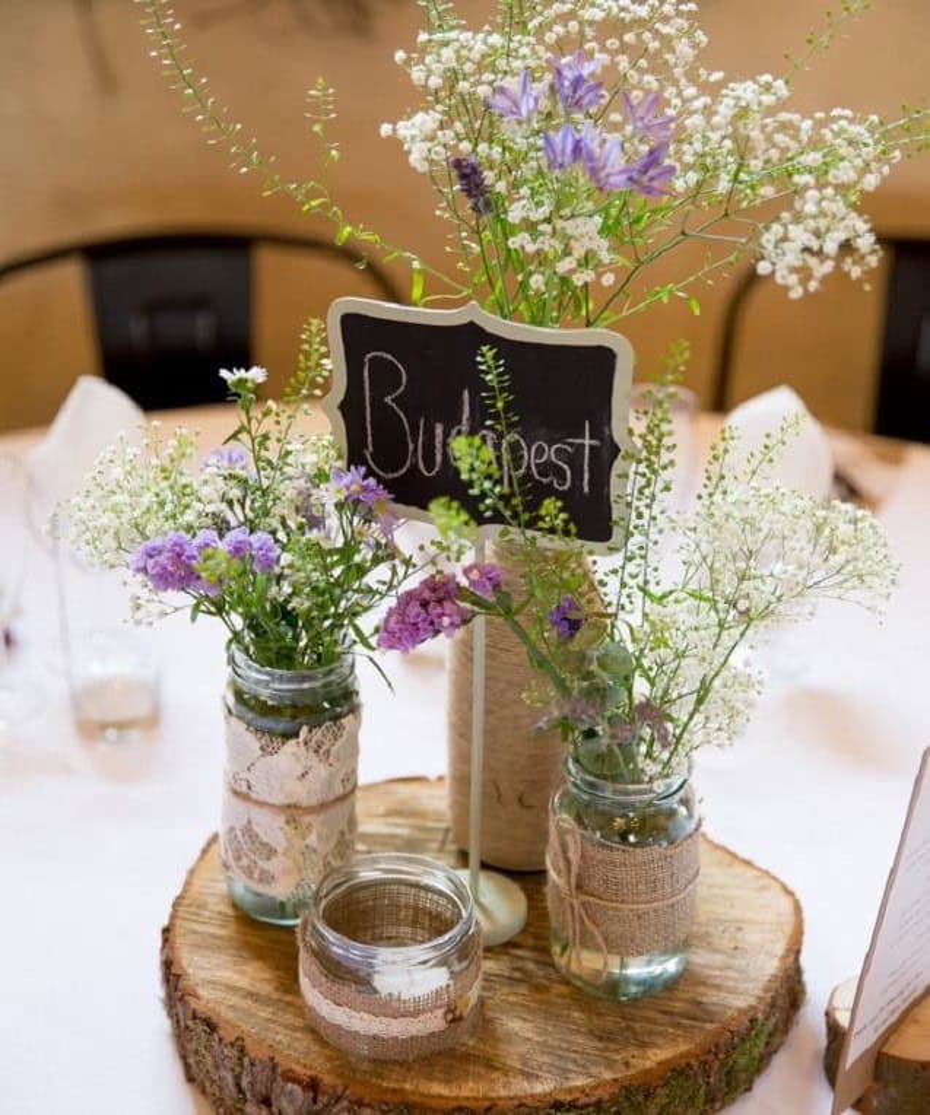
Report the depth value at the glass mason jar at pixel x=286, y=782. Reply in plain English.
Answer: In this image, the depth of the glass mason jar at pixel x=286, y=782 is roughly 42.7 in.
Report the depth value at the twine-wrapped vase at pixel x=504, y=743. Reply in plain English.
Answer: In this image, the depth of the twine-wrapped vase at pixel x=504, y=743 is roughly 45.2 in.
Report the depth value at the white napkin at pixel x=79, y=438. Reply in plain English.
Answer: In this image, the depth of the white napkin at pixel x=79, y=438 is roughly 54.4 in.
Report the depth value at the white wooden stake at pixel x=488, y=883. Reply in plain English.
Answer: In this image, the depth of the white wooden stake at pixel x=488, y=883 is roughly 45.4 in.
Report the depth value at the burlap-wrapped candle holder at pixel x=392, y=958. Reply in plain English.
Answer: In this image, the depth of the burlap-wrapped candle holder at pixel x=392, y=958 is roughly 39.8 in.
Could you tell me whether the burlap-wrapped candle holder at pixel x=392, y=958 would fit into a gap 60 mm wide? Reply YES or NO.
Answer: NO.
